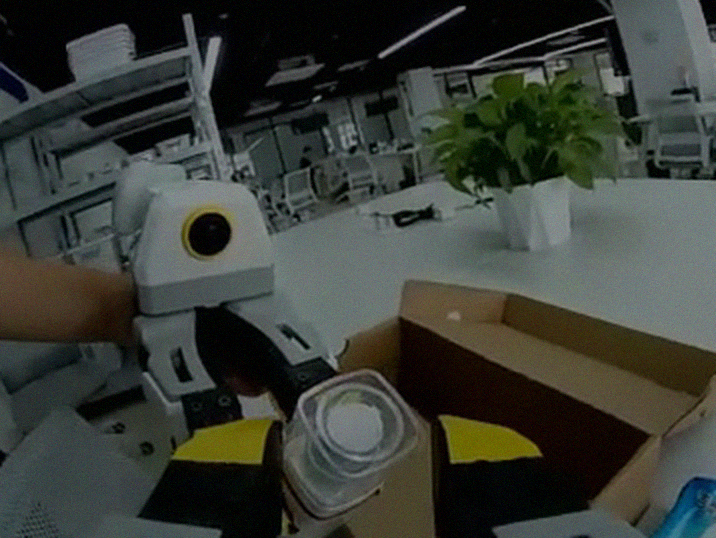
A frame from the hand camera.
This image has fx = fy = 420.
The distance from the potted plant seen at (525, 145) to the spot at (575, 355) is 37.7 cm.
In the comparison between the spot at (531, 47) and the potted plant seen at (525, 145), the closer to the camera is the potted plant seen at (525, 145).
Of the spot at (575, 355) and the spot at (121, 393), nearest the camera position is the spot at (575, 355).
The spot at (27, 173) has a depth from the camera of 254.2 cm.
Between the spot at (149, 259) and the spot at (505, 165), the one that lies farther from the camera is the spot at (505, 165).
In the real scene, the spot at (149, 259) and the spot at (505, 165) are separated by 63.6 cm, point to point.
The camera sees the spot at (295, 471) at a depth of 10.8 cm.
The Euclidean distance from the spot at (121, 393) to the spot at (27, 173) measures 192.0 cm.
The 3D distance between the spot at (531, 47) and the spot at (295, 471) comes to 696.6 cm.
